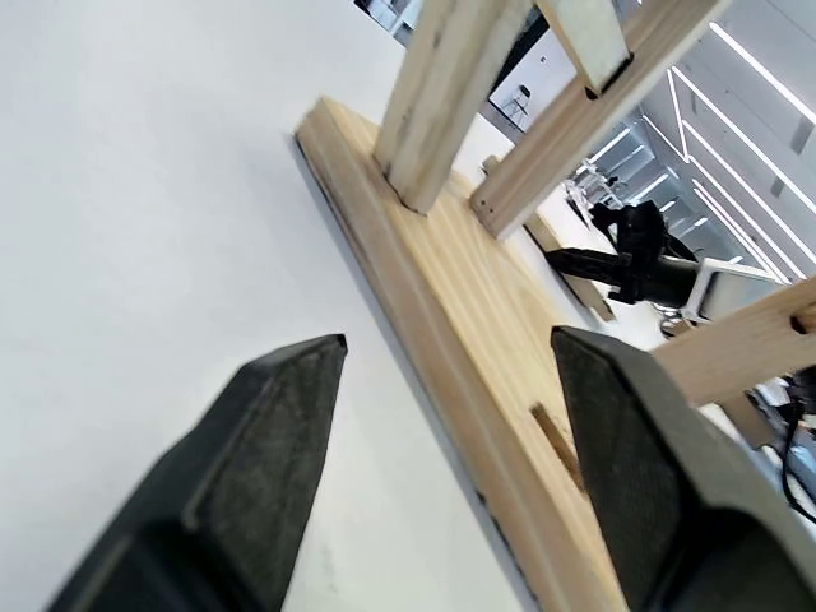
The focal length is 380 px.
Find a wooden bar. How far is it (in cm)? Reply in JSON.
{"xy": [661, 28], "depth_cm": 22.0}
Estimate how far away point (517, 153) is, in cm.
27.5
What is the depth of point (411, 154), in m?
0.187
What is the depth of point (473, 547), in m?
0.134
